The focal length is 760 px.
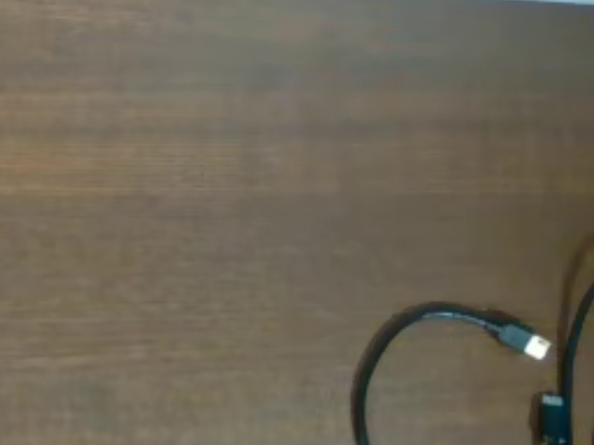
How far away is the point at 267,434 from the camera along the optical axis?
420mm

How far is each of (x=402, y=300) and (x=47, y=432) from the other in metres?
0.215

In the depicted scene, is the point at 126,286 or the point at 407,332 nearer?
the point at 126,286

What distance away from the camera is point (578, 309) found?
481 millimetres

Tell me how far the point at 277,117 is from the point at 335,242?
8.7cm

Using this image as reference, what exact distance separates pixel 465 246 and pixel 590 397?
120 millimetres

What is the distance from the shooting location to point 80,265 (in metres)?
0.418

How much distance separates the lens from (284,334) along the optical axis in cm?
43.7

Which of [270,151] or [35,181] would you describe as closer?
[35,181]

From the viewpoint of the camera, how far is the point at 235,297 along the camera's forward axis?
43.6 cm

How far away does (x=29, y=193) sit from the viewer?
0.421 m

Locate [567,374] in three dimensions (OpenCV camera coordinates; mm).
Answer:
(165, 93, 470)

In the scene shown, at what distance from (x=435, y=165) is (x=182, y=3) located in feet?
0.637

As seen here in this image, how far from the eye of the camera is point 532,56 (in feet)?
1.759

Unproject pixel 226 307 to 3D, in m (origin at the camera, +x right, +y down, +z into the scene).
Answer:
(-0.041, 0.048, 0.433)

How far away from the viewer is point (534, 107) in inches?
20.66
